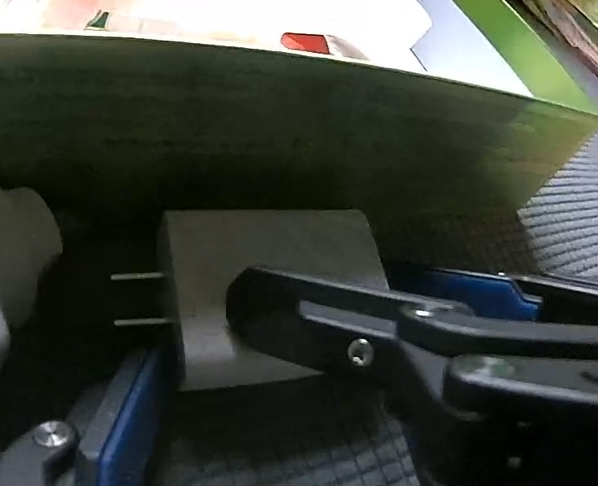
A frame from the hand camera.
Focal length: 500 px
Depth estimate for the spot at pixel column 307, row 152, please. Measure in mm. Answer: 137 mm
What's the depth of the spot at pixel column 86, row 306 in this frame? Measure in mm. Answer: 122 mm
Judging from the image, how far is the white charger located at column 261, row 239 from the spot at pixel column 571, row 274? Measure in mm. Answer: 174 mm
If I drew a straight line from the spot at pixel column 107, row 112 to the spot at pixel column 307, row 152, how long would it be? Measure in mm. Answer: 57 mm
What's the distance to the white charger located at column 261, row 239 from the camera position? Measure in mm. Answer: 128 mm
